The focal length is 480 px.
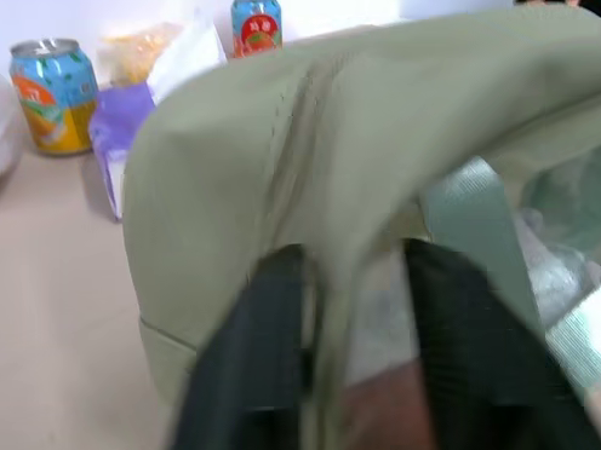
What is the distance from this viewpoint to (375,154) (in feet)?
0.310

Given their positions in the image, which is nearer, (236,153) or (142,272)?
(236,153)

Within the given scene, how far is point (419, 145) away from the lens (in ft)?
0.303

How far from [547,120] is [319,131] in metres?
0.062

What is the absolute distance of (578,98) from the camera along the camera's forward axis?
0.125m

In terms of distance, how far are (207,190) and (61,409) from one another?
6.09 inches

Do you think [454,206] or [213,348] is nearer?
[213,348]

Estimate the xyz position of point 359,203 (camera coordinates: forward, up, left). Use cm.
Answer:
(9.2, 0.4, -1.1)

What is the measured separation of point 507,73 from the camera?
0.348 ft

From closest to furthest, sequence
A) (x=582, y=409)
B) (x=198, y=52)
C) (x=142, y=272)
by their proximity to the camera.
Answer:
(x=582, y=409) < (x=142, y=272) < (x=198, y=52)

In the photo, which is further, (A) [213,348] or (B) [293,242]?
(B) [293,242]

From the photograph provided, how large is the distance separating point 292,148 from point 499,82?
48mm

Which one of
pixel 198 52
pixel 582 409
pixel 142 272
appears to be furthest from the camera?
pixel 198 52

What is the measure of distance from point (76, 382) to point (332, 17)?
71.3cm

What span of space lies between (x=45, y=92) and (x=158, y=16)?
0.245 m

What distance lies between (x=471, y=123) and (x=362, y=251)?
3.8 cm

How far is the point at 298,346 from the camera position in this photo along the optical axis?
67 millimetres

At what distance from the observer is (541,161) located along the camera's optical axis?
0.410ft

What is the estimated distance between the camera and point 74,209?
0.351 m

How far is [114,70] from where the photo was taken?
1.778 ft

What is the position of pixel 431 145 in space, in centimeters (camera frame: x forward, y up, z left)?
(9.3, 1.6, -2.6)

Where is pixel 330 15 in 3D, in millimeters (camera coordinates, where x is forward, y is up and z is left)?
(776, 342, -49)

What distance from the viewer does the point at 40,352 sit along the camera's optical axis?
238 millimetres
